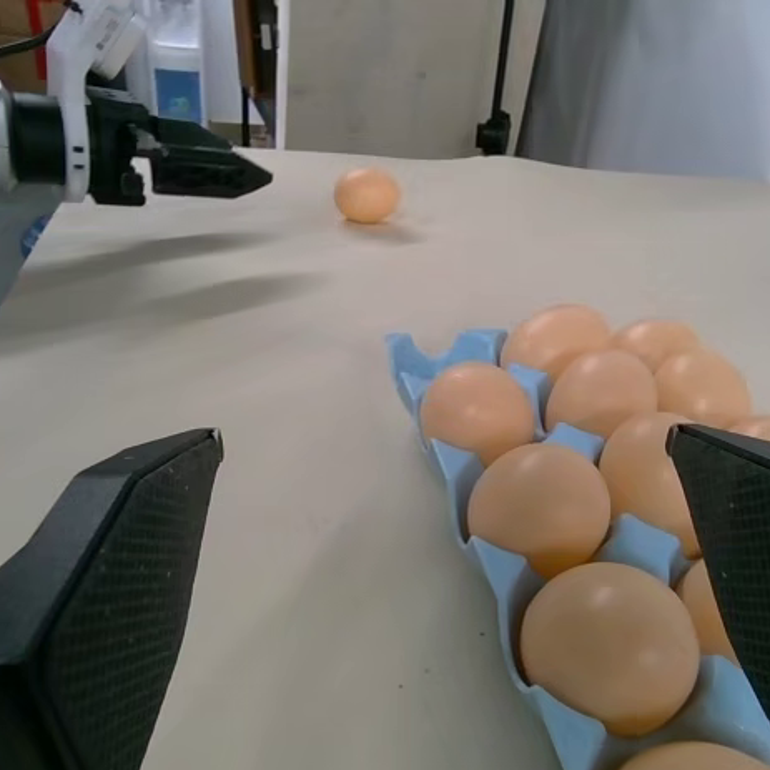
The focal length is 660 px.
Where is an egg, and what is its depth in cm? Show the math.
Location: (607, 636)
Endpoints: (574, 707), (654, 577)
Apparent span = sqrt((654 - 574)^2 + (707 - 577)^2) = 153 px
Actual span ≈ 3.9 cm
Depth = focal length * actual span / apparent span = 660 * 3.9 / 153 = 16.8 cm
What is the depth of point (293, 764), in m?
0.167
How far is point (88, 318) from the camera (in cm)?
36.4
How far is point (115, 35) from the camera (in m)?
0.349
